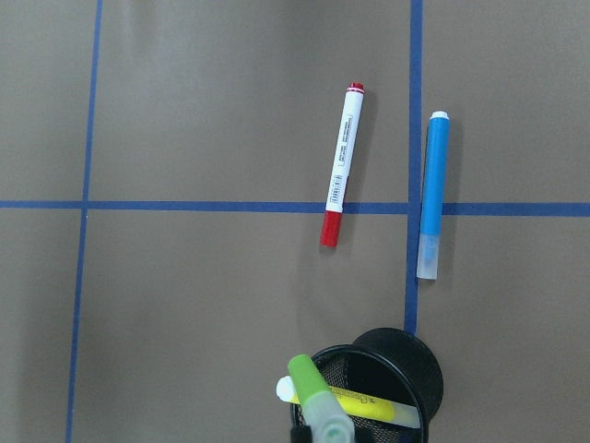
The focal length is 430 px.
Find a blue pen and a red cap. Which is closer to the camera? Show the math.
Blue pen: pixel (433, 193), depth ≈ 33.6 cm
Red cap: pixel (330, 228), depth ≈ 37.3 cm
Comparison: 33.6 < 37.3
Closer to the camera: blue pen
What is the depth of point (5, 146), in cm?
61.1
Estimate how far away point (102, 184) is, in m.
0.518
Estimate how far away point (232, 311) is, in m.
0.425
